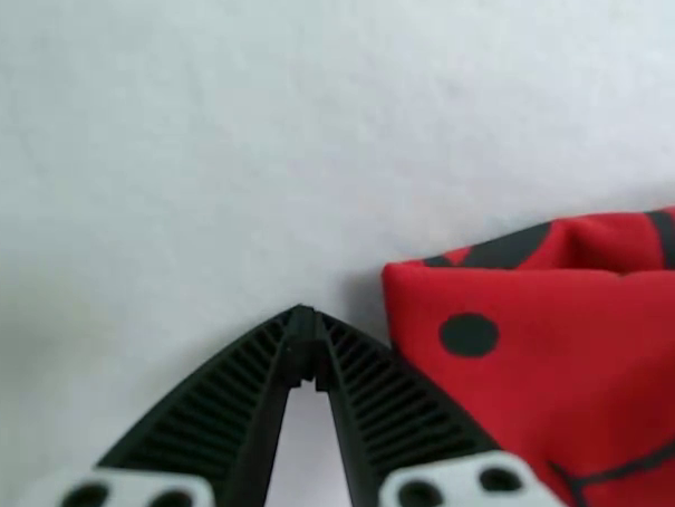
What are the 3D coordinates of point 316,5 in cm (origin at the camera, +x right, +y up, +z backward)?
(-0.4, 5.1, -10.4)

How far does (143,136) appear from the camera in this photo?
0.12 m

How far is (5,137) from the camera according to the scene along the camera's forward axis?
11.1cm

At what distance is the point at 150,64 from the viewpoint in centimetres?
10.9

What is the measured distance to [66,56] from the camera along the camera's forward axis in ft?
0.35

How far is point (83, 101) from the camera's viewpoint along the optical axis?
0.11 meters

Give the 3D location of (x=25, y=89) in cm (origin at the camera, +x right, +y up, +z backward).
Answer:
(-6.7, 3.5, -10.8)

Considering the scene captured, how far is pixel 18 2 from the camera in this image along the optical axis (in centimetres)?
10.1

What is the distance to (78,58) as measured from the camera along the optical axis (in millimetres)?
107

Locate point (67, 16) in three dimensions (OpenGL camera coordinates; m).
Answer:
(-0.055, 0.049, -0.103)

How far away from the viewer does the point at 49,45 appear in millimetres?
105

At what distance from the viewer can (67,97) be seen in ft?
0.36
